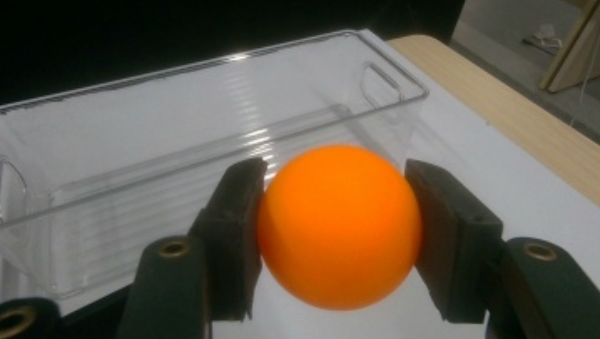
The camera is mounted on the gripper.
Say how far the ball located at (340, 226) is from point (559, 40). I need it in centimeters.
226.3
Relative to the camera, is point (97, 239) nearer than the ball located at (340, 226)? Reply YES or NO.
NO
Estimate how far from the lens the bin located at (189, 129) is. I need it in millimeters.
285
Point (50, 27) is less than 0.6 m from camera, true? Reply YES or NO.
NO
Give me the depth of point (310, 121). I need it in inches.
12.8
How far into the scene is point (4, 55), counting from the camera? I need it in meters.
0.939
